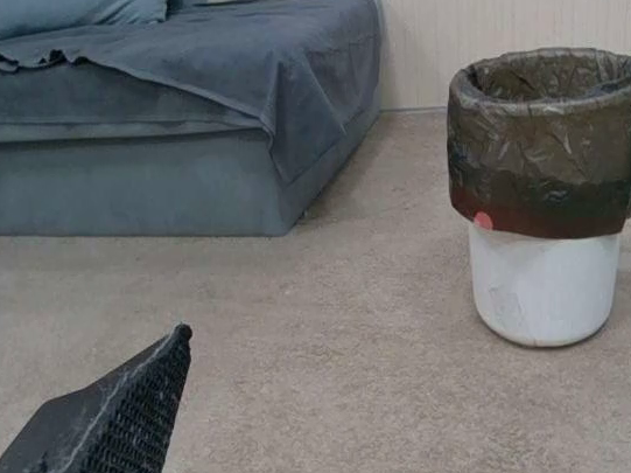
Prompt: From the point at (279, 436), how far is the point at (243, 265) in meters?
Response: 0.423 meters

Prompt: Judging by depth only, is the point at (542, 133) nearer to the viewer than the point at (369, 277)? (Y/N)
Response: Y

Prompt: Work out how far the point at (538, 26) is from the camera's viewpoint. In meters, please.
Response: 1.555 meters

